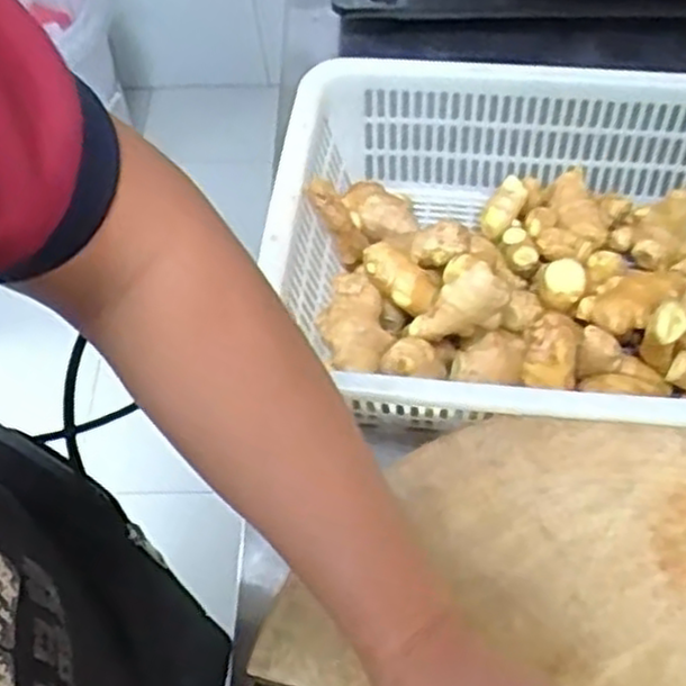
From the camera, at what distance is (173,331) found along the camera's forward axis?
33.6 cm

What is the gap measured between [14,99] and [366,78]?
0.421m

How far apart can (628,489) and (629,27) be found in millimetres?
490

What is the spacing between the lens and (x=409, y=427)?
0.602m

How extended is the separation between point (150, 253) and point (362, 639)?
0.202 metres

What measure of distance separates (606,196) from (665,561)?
12.66 inches

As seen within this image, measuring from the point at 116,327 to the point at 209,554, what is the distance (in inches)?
11.27

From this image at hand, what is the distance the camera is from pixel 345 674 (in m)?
0.420

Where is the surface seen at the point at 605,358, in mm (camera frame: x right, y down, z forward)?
(179, 11, 556)

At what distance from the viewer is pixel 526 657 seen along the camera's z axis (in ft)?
1.375

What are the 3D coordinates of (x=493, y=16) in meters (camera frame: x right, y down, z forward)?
(0.140, -0.300, 0.786)

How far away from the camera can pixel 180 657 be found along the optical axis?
40.1 cm

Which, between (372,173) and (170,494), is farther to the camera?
(372,173)

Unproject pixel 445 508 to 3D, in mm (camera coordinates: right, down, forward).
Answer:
(59, 96, 466)

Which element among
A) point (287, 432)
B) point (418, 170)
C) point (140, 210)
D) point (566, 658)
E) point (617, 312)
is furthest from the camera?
point (418, 170)

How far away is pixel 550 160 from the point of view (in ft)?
2.190

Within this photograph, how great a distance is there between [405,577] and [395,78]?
1.388 ft

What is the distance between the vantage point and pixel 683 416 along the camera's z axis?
0.473 meters

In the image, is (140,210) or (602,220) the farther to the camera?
(602,220)

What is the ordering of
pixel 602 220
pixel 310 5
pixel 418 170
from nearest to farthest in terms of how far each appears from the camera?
pixel 602 220, pixel 418 170, pixel 310 5

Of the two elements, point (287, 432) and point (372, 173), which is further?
point (372, 173)

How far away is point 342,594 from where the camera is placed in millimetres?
377

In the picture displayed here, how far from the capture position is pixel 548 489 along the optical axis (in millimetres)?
467
